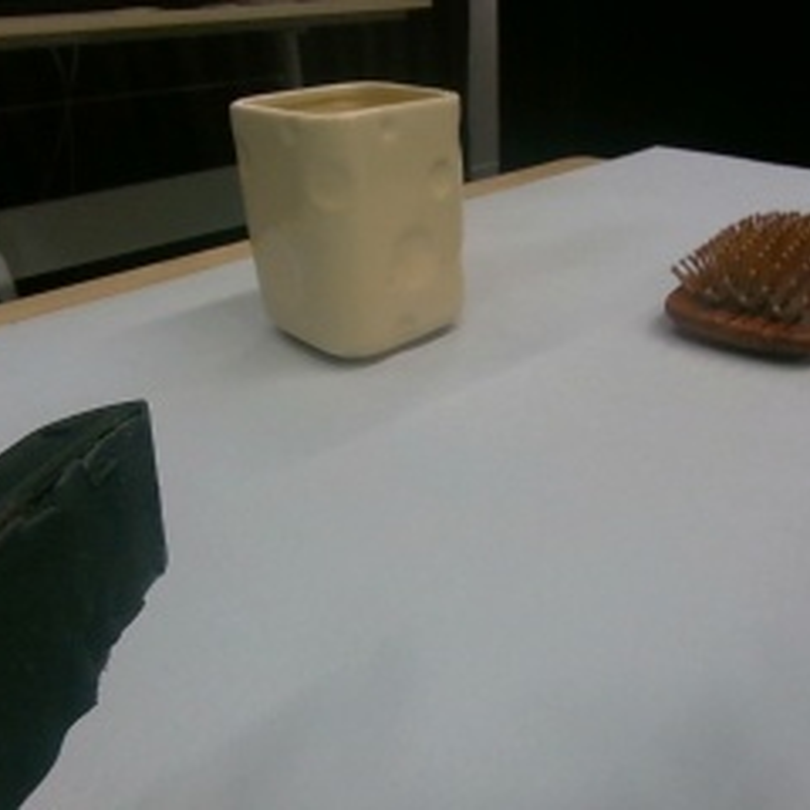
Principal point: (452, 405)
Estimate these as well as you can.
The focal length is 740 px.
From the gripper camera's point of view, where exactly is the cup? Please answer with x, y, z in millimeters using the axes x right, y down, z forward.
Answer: (-42, -103, 290)
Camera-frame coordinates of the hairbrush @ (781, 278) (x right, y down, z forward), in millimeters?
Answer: (155, -60, 345)
